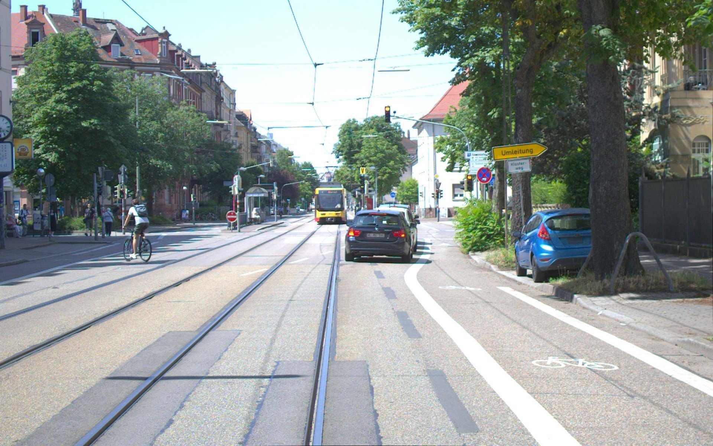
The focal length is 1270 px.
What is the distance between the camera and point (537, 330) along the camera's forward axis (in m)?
15.7

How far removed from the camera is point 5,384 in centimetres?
1093

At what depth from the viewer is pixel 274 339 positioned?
1422 centimetres

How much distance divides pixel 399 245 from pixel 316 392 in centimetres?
2325

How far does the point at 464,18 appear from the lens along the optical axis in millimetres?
40507

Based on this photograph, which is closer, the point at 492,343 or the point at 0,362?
the point at 0,362

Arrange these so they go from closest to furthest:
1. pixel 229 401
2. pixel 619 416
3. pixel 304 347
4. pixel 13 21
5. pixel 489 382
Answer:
pixel 619 416 → pixel 229 401 → pixel 489 382 → pixel 304 347 → pixel 13 21

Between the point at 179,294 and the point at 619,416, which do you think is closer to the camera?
the point at 619,416

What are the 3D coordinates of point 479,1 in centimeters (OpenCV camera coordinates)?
(353, -605, 3573)

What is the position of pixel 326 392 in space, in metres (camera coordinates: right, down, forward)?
(-0.23, 1.42, 10.45)

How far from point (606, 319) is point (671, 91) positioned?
3166 cm

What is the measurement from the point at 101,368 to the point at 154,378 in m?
0.94

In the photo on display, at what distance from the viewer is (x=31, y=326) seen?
16.4m

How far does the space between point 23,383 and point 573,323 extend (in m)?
8.38

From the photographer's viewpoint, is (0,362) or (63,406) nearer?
(63,406)

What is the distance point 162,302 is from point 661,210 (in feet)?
66.4

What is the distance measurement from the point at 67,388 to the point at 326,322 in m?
6.27

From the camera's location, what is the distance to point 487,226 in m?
42.7

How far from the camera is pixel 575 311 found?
18989 mm

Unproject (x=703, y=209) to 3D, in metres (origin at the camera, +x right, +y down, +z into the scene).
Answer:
(8.82, -0.22, 32.07)

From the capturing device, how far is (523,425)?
866 centimetres

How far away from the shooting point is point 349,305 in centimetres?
1917

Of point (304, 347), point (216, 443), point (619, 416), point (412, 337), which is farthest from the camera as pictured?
point (412, 337)
